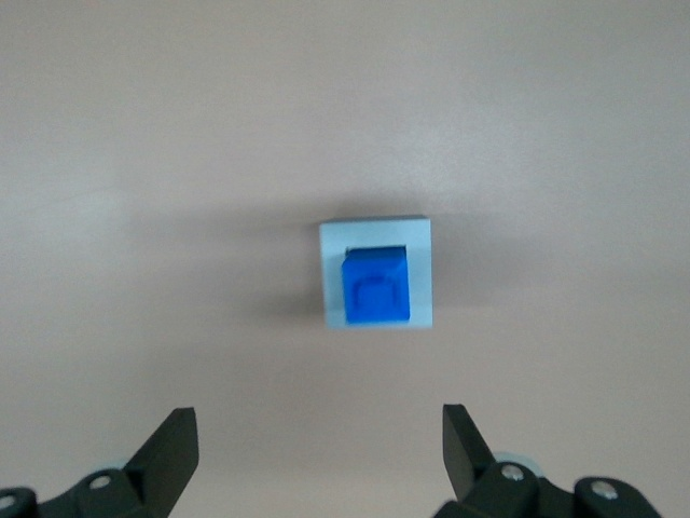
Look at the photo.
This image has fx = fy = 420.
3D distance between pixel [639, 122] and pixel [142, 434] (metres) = 0.616
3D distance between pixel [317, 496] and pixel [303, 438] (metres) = 0.073
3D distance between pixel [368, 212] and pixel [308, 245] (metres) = 0.070
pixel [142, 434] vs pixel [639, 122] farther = pixel [142, 434]
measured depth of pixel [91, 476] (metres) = 0.097
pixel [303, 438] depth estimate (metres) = 0.462
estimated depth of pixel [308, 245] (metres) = 0.428
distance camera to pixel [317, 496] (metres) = 0.471
